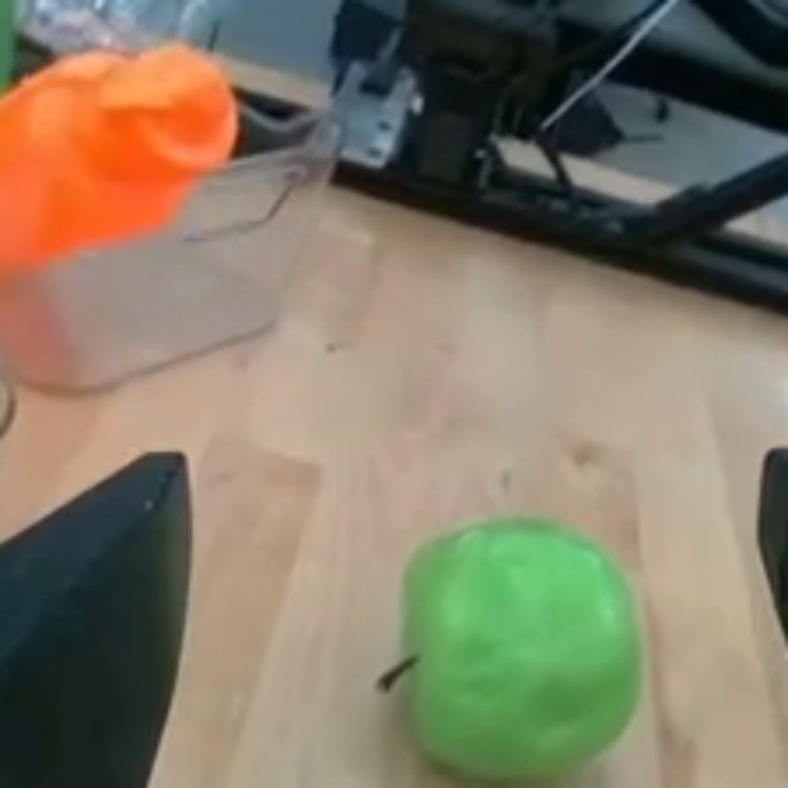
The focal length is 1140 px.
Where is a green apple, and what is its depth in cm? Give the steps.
Location: (523, 653)
Edges: (513, 520), (513, 779)
Apparent span = 779 - 520 = 259 px
Actual span: about 7.5 cm
Depth = focal length * actual span / apparent span = 1140 * 7.5 / 259 = 33.0 cm
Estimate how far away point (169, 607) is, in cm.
9.7
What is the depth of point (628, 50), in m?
1.009
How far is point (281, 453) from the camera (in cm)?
47.7
